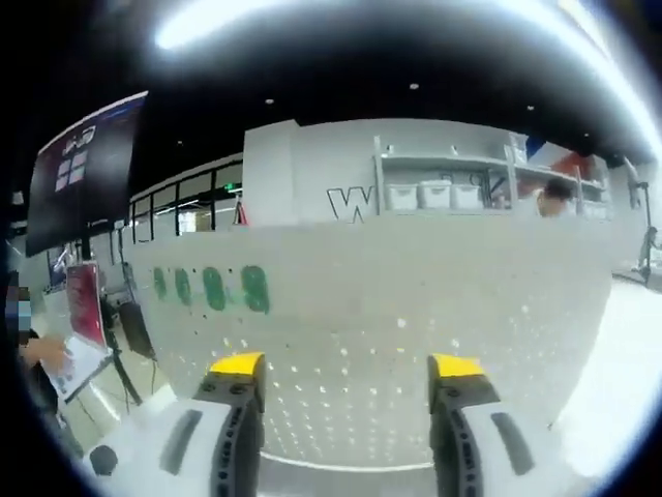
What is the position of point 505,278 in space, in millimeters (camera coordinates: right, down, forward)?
(142, 21, 154)

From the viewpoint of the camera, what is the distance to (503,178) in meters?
2.220

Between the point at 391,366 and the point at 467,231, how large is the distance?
134 millimetres

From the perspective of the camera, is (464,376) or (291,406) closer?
(464,376)

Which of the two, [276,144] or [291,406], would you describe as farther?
[276,144]

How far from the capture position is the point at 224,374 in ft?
0.265

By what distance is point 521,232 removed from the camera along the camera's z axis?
0.480 ft

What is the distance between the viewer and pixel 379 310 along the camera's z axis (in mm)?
172

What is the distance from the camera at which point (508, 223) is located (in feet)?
0.484

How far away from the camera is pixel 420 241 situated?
160mm

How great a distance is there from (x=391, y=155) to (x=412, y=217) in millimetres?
2060

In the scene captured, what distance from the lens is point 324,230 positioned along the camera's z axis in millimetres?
168

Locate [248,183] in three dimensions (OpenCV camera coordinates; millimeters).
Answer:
(-1256, -927, 2590)

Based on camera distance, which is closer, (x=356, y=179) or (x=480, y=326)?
(x=480, y=326)

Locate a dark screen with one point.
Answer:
(88,176)

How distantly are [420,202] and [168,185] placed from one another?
188.49 inches

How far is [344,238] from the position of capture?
0.167m

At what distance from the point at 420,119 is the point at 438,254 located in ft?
10.071
